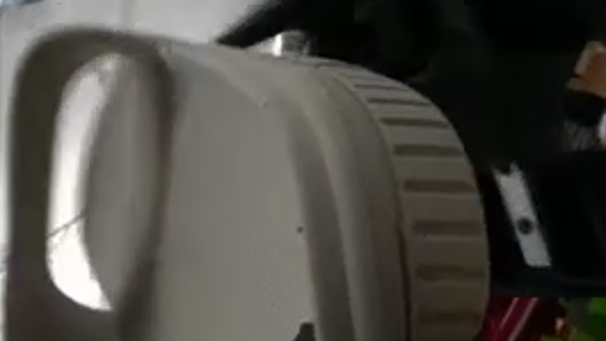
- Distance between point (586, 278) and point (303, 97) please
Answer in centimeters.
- Roughly 14.8 cm.
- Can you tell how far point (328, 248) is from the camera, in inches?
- Looks like 4.0 in.
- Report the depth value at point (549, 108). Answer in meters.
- Around 0.230 m.
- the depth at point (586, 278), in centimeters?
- Approximately 22.4 cm.
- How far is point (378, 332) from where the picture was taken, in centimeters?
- About 9.6 cm.
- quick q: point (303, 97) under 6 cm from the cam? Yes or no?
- no
